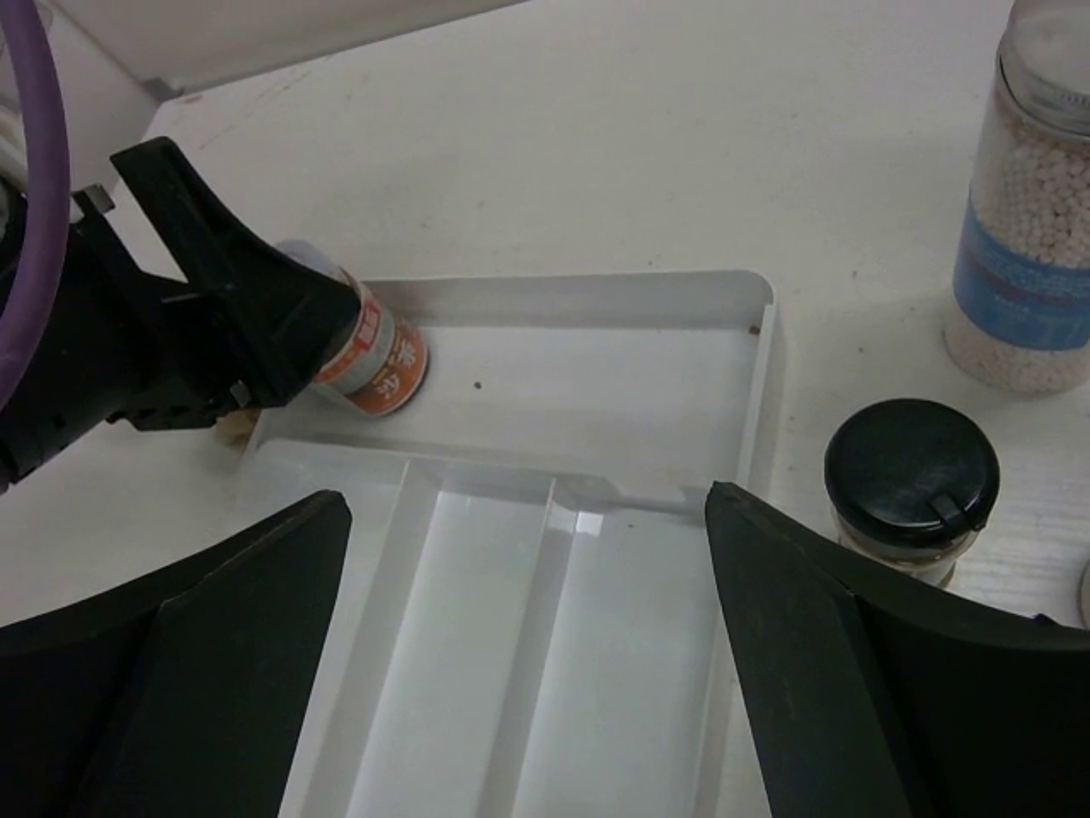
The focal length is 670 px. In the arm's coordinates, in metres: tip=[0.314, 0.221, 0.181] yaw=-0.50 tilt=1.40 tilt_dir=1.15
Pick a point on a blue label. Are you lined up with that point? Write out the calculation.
Blue label: at (1027, 302)
Spot straight below the gripper: (692, 632)
Offset right in the picture ≈ 0.134 m
Offset up in the picture ≈ 0.079 m
Picture right, in the arm's axes = (cos(yaw), sin(yaw)) = (cos(-0.50), sin(-0.50)) = (0.878, -0.479)
Picture up, in the arm's axes = (-sin(yaw), cos(yaw)) = (0.479, 0.878)
Move = offset right * picture right + offset up * picture up = 0.134 * (0.878, -0.479) + 0.079 * (0.479, 0.878) = (0.155, 0.005) m
Target = tip + move = (0.314, 0.221) + (0.155, 0.005) = (0.469, 0.226) m
Length of the move = sqrt(0.155^2 + 0.005^2) = 0.155 m
Lined up (within 0.02 m)? 0.155 >= 0.02, so no
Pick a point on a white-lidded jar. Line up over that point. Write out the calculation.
White-lidded jar: at (1015, 333)
Spot straight below the gripper: (692, 632)
Offset right in the picture ≈ 0.134 m
Offset up in the picture ≈ 0.080 m
Picture right, in the arm's axes = (cos(yaw), sin(yaw)) = (cos(-0.50), sin(-0.50)) = (0.878, -0.479)
Picture up, in the arm's axes = (-sin(yaw), cos(yaw)) = (0.479, 0.878)
Move = offset right * picture right + offset up * picture up = 0.134 * (0.878, -0.479) + 0.080 * (0.479, 0.878) = (0.156, 0.006) m
Target = tip + move = (0.314, 0.221) + (0.156, 0.006) = (0.470, 0.227) m
Length of the move = sqrt(0.156^2 + 0.006^2) = 0.156 m
Lined up to begin with (within 0.02 m)? 0.156 >= 0.02, so no
